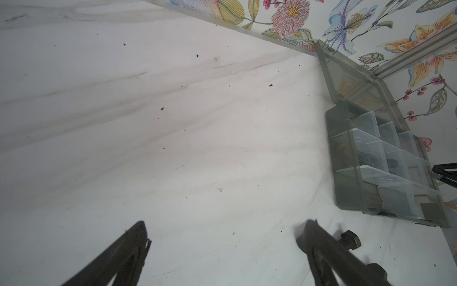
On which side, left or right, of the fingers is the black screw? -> right
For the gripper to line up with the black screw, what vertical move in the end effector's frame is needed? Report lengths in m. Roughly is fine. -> 0.16 metres down
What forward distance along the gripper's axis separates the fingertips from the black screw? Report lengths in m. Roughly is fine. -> roughly 0.09 metres
